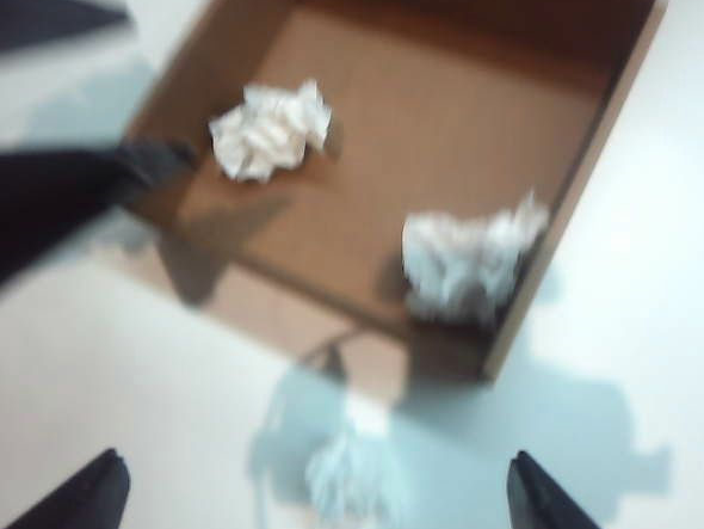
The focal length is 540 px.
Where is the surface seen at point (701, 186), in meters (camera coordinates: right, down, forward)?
(0.167, -0.037, 0.256)

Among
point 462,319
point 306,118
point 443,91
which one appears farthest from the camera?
point 443,91

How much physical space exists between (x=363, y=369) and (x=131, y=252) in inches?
6.04

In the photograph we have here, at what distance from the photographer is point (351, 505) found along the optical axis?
0.853 ft

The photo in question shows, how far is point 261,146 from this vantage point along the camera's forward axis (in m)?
0.275

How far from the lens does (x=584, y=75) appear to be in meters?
0.281

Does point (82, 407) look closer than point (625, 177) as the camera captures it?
No

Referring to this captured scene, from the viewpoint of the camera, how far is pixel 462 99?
0.963 ft

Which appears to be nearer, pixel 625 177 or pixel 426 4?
pixel 625 177

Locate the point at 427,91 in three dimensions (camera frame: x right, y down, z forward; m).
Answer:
(0.042, -0.096, 0.299)

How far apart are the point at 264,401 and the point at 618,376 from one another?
0.171 metres

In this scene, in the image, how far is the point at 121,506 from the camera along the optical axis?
0.323 ft

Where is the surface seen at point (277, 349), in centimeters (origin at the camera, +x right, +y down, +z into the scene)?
(-3.9, 4.4, 28.6)

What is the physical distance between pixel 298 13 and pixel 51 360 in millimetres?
250

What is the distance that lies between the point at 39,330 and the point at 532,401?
0.902ft

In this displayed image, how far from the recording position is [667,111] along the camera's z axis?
0.879 ft

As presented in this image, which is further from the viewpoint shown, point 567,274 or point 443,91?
point 443,91

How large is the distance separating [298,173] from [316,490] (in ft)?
0.543

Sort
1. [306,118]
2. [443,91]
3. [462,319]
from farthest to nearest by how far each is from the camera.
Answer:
[443,91] → [306,118] → [462,319]

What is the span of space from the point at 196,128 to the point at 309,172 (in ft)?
0.218

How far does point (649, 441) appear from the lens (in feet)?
0.775

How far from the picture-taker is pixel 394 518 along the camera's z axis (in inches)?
10.00

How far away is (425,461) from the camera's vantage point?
0.841 feet
